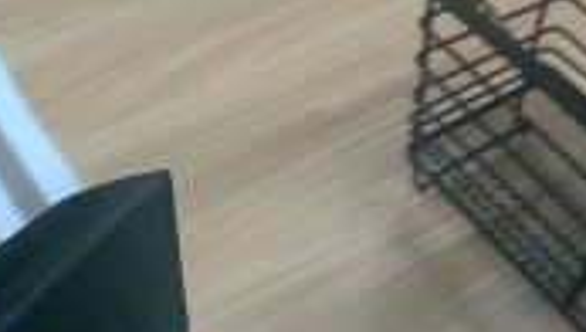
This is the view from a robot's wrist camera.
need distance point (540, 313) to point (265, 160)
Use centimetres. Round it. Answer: 14
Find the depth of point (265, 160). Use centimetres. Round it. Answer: 34
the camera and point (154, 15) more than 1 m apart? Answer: no
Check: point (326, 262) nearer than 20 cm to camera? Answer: no
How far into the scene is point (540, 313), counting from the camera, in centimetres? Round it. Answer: 28
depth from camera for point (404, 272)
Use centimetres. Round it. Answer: 30
